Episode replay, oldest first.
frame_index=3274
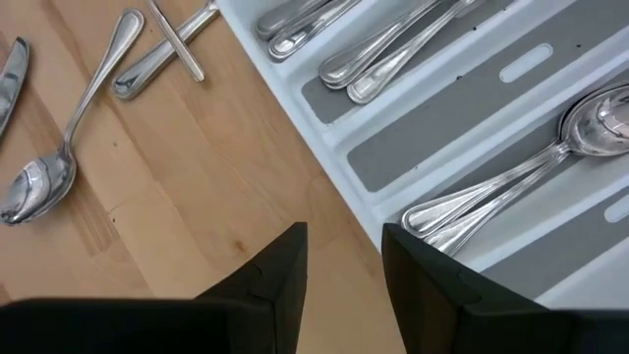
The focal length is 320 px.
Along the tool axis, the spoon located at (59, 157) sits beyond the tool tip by 12.7 cm.
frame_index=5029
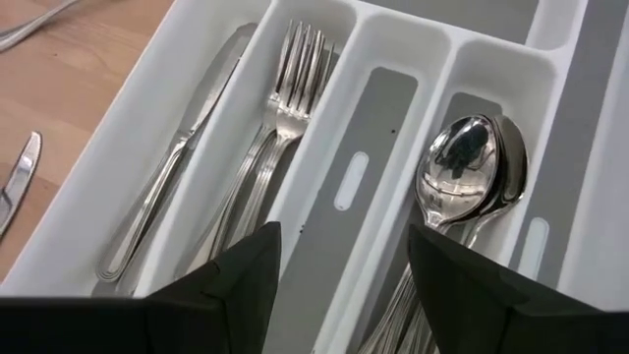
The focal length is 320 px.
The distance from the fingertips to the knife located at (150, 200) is 16.4 cm.
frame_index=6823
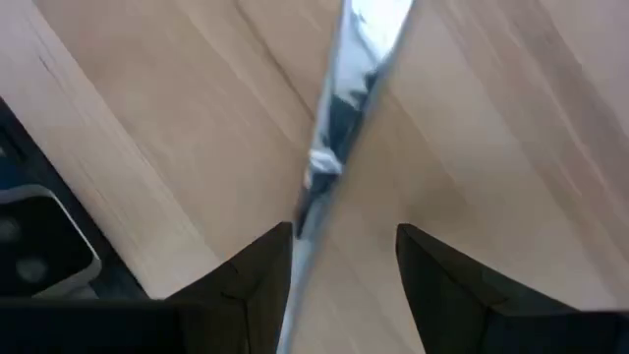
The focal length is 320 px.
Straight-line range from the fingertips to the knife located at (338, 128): 3.6 cm.
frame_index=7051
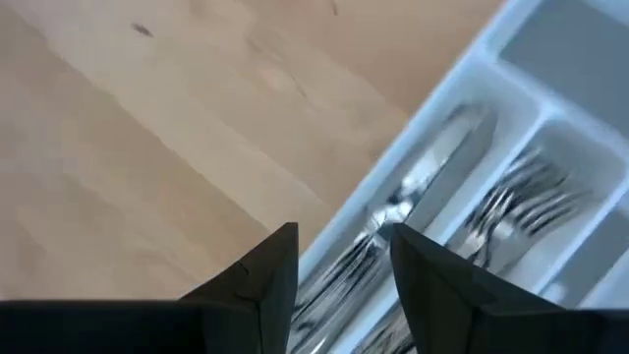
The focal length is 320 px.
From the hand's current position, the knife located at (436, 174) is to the right.
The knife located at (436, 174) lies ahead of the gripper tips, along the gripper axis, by 11.0 cm.
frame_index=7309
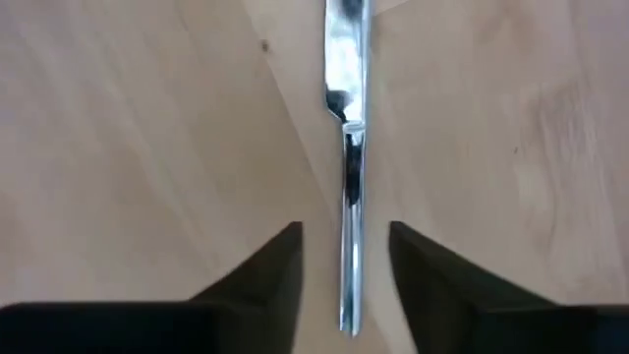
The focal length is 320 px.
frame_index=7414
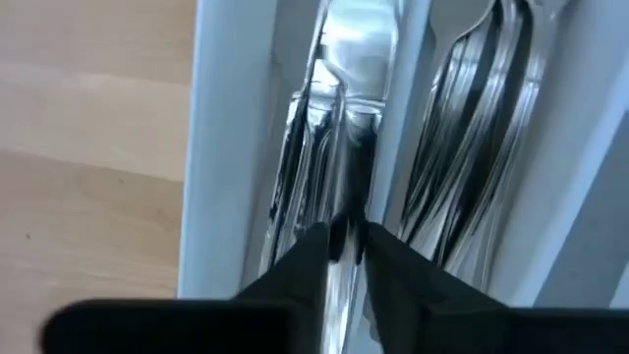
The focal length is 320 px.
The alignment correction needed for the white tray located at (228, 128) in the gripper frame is 4.1 cm to the left and 3.3 cm up.
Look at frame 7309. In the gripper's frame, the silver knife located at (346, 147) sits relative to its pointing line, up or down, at 1.5 cm up.
